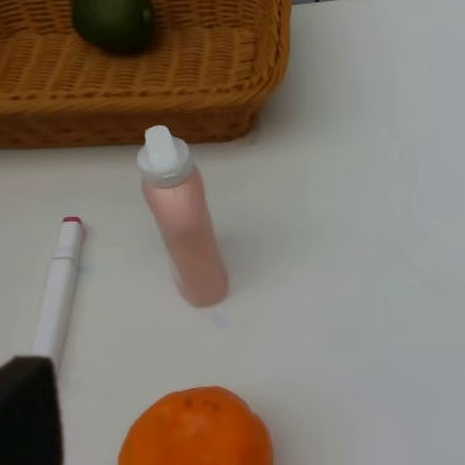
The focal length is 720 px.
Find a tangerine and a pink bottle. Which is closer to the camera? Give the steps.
Tangerine: at (195, 439), depth ≈ 33.9 cm
Pink bottle: at (181, 227), depth ≈ 37.8 cm
Comparison: 33.9 < 37.8
Closer to the camera: tangerine
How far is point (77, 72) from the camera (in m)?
0.622
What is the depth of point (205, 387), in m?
0.376
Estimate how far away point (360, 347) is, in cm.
42.5
